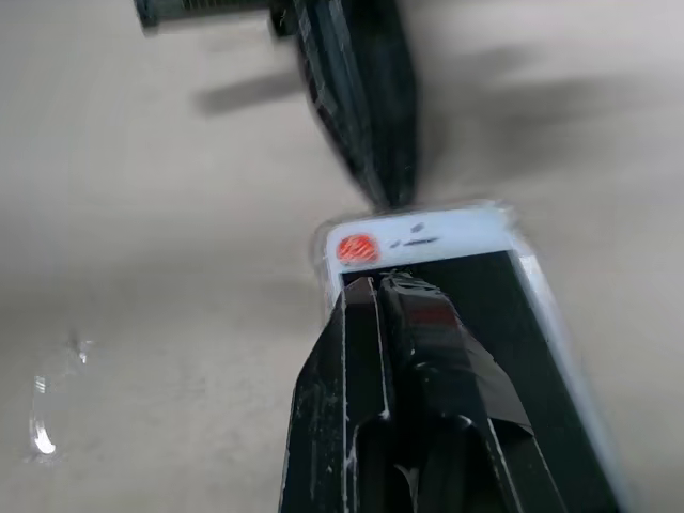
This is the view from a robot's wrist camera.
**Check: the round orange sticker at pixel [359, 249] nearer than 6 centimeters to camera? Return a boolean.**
false

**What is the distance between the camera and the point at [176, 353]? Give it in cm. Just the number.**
10.9

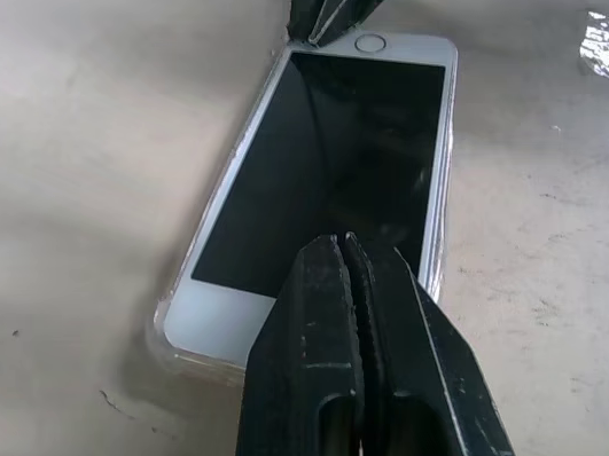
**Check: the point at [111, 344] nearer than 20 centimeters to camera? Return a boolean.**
true

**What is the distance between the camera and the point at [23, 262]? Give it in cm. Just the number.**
10.7

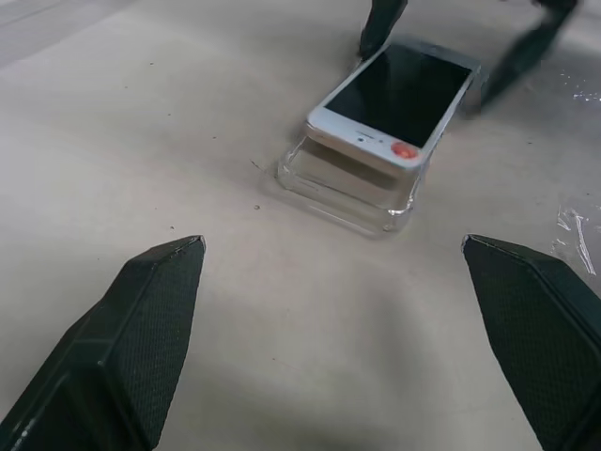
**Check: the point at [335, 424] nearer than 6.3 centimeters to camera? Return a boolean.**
false

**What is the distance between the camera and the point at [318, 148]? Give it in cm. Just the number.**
16.4

